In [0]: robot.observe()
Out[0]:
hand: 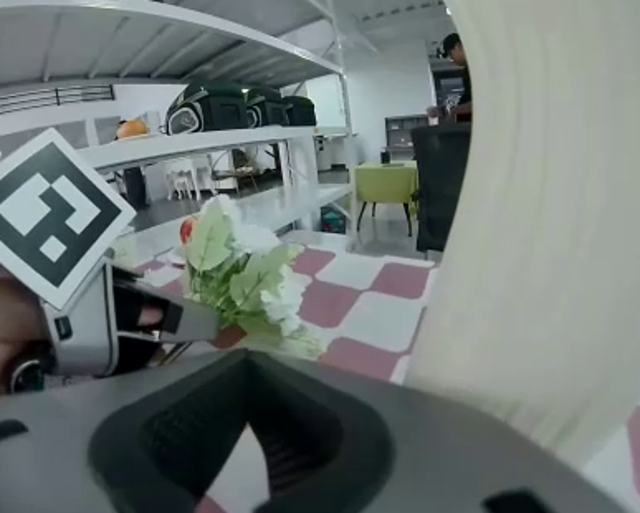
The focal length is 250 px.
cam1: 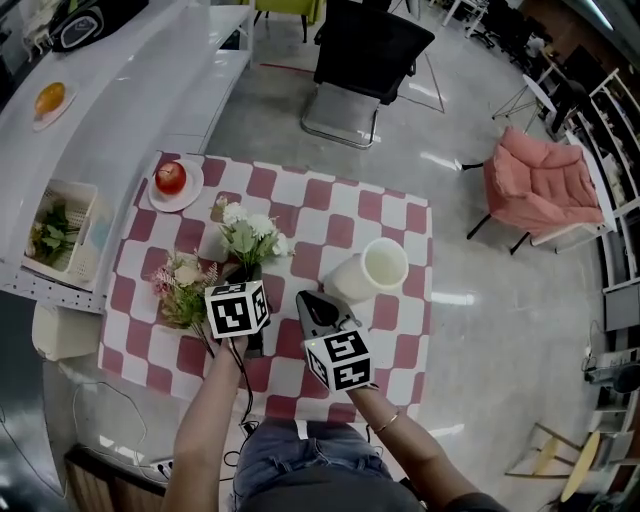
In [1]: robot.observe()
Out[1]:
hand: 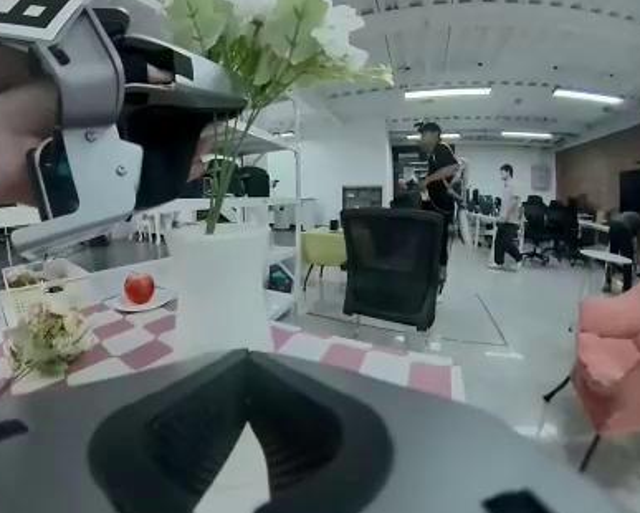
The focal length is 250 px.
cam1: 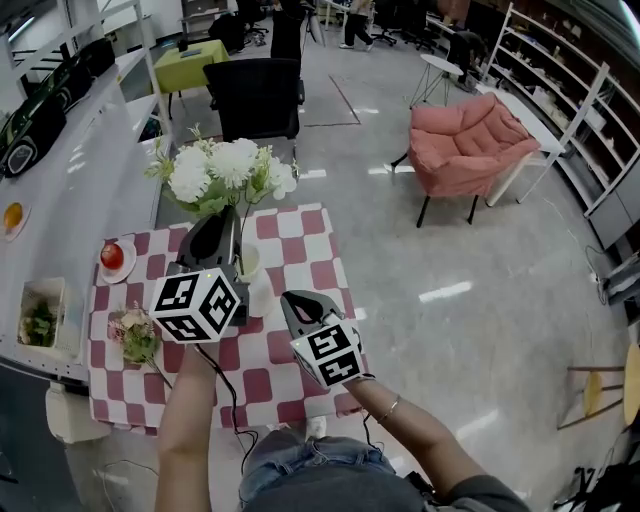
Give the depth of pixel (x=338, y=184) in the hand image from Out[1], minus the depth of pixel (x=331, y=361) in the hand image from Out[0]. 5.02 meters.
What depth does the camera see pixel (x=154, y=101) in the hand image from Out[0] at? Approx. 3.83 meters.
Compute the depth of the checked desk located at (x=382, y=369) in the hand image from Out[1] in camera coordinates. Approx. 0.39 meters.
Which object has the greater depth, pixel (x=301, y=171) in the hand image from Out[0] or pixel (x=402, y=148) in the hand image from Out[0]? Pixel (x=402, y=148) in the hand image from Out[0].
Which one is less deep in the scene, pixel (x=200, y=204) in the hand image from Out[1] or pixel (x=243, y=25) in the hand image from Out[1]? Pixel (x=243, y=25) in the hand image from Out[1].
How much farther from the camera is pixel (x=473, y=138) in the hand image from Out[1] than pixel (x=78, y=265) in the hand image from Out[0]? 5.26 meters.
